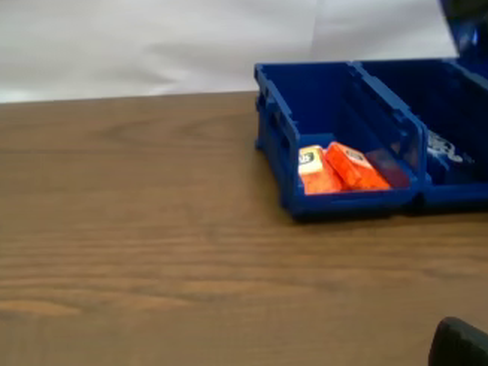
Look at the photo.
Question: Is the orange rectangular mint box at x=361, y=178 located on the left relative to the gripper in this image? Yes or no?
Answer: No.

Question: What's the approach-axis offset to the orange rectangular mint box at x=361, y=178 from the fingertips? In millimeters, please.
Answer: 278

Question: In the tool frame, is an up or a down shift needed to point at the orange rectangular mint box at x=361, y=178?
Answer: down

